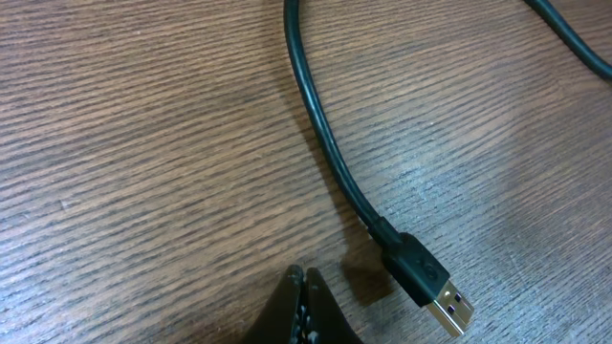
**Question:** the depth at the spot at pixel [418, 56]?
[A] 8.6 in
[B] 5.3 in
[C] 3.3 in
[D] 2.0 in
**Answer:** B

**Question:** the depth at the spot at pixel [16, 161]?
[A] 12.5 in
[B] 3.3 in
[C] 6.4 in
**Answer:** B

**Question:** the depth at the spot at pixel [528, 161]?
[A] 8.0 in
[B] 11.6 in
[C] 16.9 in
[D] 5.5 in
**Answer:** D

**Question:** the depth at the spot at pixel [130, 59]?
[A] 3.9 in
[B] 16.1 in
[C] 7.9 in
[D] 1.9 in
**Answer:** A

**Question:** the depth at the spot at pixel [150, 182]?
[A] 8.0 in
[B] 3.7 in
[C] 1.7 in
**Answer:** B

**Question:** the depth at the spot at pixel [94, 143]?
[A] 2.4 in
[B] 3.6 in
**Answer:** B

